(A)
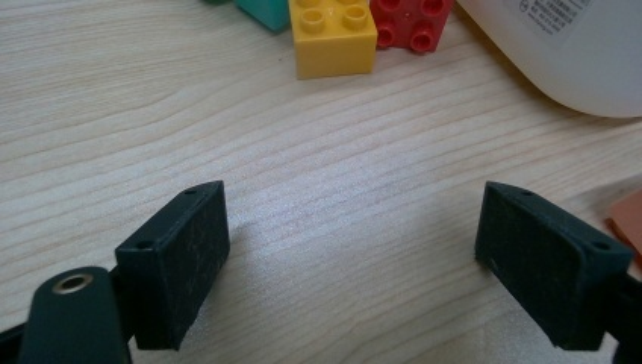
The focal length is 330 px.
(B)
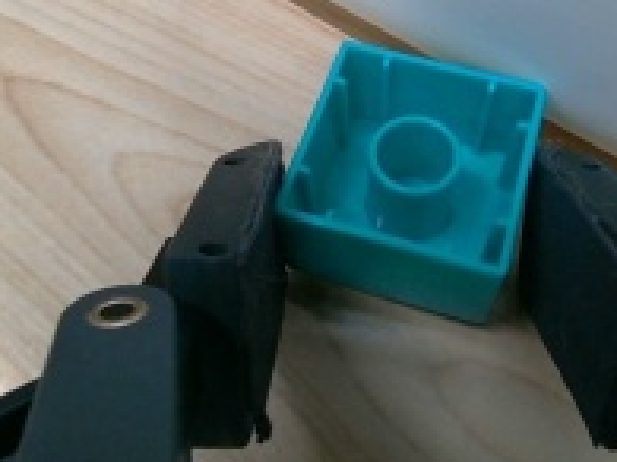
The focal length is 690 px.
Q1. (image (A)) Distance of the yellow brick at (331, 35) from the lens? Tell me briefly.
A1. The estimated depth of the yellow brick at (331, 35) from the camera is 0.122 m.

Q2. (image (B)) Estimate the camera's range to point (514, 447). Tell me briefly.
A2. The distance from the camera to point (514, 447) is 0.099 m.

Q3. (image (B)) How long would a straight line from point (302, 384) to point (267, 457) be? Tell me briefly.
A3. Point (302, 384) and point (267, 457) are 0.011 m apart.

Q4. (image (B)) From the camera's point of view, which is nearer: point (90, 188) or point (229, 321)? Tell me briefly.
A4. Between point (90, 188) and point (229, 321), the one closer to the camera is point (229, 321).

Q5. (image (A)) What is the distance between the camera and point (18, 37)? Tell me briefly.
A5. Seen from the camera, point (18, 37) lies at a depth of 0.149 m.

